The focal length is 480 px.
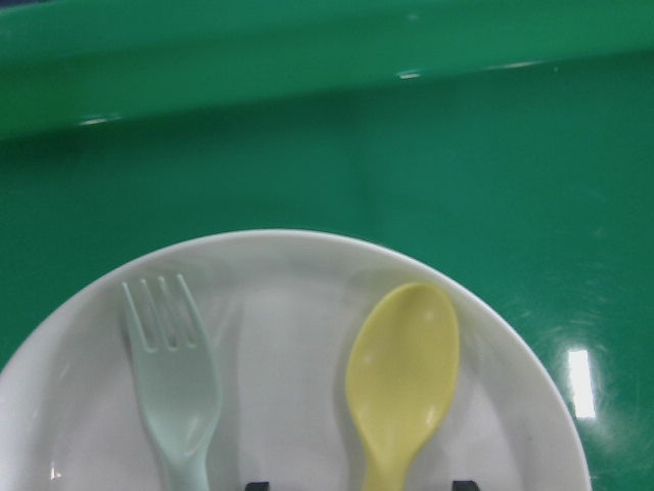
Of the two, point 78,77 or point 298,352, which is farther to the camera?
point 298,352

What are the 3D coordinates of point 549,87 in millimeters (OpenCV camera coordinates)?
(71, -51, 152)

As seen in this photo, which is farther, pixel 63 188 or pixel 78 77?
pixel 63 188

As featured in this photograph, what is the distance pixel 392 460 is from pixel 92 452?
3.72 inches

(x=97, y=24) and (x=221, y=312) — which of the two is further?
(x=221, y=312)

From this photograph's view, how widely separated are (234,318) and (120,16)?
8.8 centimetres

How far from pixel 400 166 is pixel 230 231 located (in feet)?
0.191

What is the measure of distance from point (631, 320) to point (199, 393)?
14.2 cm

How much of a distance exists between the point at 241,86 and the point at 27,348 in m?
0.096

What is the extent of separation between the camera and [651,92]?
0.153 metres

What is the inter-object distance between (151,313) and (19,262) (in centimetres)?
4.9

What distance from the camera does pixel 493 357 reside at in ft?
0.475

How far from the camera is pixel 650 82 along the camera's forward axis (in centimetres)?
15.2

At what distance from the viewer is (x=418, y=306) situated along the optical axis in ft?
0.466

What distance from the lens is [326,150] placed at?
151mm

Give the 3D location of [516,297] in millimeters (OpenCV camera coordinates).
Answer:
(62, 16, 156)

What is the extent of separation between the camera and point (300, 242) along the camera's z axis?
13.7 centimetres

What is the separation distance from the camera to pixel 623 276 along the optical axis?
0.513 feet

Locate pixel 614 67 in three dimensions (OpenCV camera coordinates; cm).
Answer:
(9.2, -5.8, 15.2)

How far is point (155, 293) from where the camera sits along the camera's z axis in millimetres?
139

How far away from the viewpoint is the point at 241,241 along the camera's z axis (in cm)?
13.6
